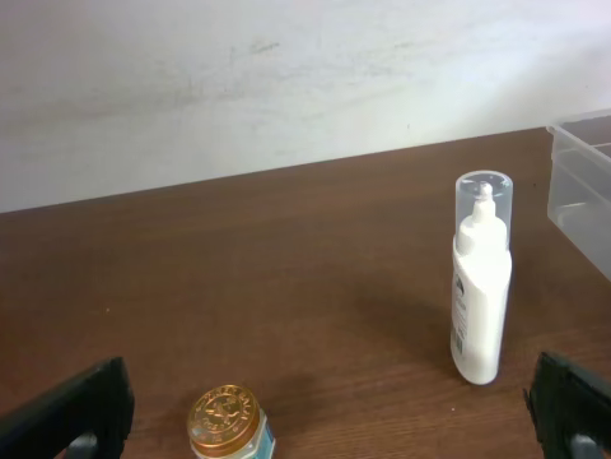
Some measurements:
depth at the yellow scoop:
not visible
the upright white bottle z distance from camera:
218mm
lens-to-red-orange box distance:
not in view
